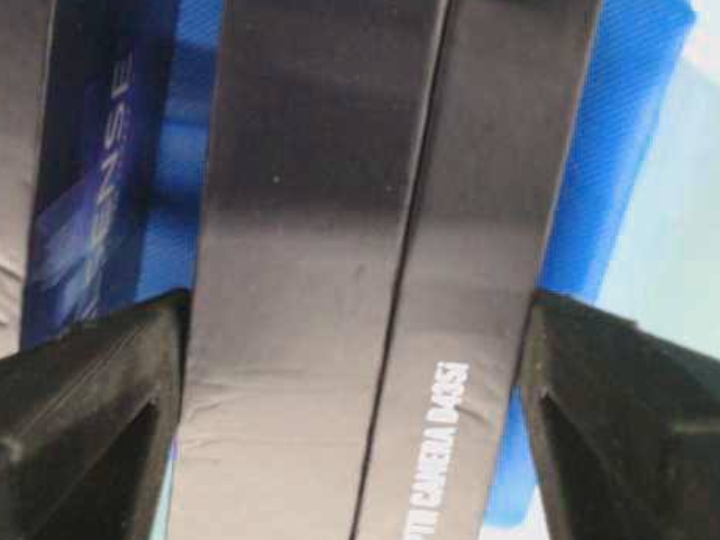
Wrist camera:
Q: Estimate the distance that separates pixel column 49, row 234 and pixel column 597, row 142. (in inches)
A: 4.8 inches.
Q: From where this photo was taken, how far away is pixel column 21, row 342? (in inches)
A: 6.3 inches.
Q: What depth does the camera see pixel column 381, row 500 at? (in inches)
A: 6.4 inches.
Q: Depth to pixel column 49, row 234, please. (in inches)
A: 6.4 inches.
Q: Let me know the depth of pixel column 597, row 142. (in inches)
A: 8.9 inches.
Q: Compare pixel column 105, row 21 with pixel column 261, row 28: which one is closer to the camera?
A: Pixel column 261, row 28.
